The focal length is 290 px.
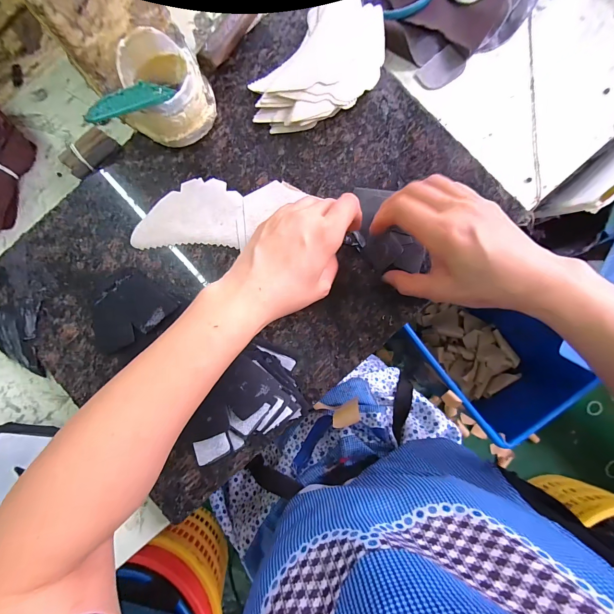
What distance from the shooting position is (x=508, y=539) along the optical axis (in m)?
0.18

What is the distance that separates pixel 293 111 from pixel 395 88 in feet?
0.38

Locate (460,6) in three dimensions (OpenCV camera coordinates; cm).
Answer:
(17.5, -34.3, 36.3)

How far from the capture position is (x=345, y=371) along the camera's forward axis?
1.016ft

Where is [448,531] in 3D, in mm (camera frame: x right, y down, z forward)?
(93, 148, 191)

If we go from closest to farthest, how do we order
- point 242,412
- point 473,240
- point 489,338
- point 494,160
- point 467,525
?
1. point 467,525
2. point 473,240
3. point 242,412
4. point 494,160
5. point 489,338

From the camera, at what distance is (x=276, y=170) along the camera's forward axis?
1.078 ft

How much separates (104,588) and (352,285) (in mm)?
299

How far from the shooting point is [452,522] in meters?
0.20

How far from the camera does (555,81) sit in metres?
0.36

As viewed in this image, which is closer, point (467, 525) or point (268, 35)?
point (467, 525)

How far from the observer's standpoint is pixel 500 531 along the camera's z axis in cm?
18.2

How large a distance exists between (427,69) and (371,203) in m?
0.18

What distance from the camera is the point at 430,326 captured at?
0.90m

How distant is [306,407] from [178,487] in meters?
0.16

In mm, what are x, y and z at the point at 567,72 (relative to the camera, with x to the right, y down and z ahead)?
(294, -265, 360)

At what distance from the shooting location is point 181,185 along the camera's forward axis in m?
0.33

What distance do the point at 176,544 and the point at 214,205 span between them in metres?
0.97

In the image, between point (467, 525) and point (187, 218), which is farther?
point (187, 218)

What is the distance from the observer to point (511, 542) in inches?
6.86

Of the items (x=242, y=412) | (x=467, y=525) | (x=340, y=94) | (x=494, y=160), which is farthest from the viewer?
(x=494, y=160)

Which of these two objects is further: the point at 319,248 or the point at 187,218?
the point at 187,218

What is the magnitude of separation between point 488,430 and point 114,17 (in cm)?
84.6
